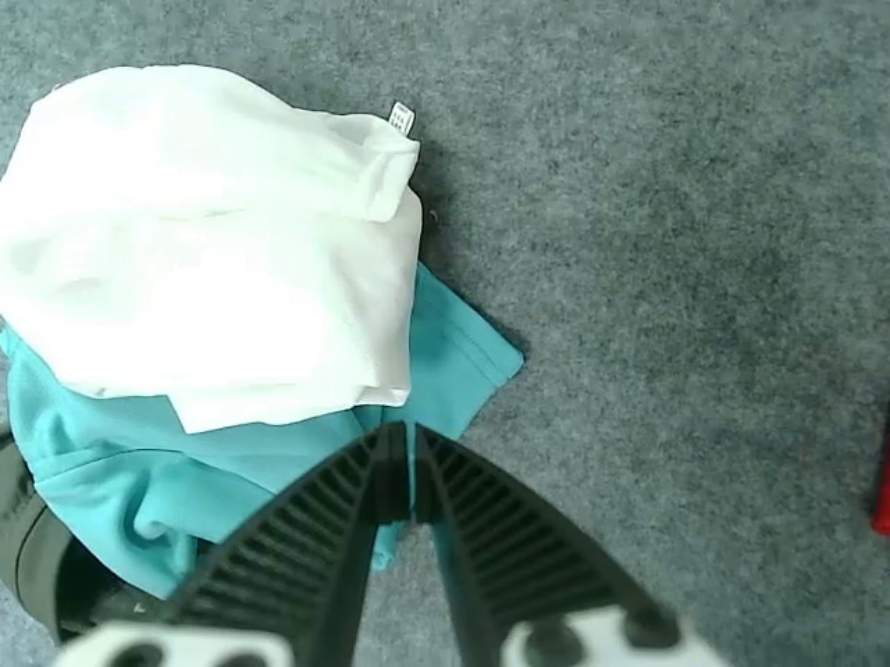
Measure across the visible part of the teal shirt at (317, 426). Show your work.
Actual size ≈ 16.8 cm
Edges: (31, 470), (484, 402)
Apparent size = √((484 - 31)² + (470 - 402)²) = 458 px
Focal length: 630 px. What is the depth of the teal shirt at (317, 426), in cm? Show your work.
Distance = focal length × actual size / apparent size = 630 × 16.8 / 458 = 23.1 cm
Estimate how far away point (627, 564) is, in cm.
27.2
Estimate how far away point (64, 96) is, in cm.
21.2
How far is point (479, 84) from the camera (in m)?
0.262
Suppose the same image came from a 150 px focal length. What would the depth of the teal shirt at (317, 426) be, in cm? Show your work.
Distance = focal length × actual size / apparent size = 150 × 16.8 / 458 = 5.5 cm
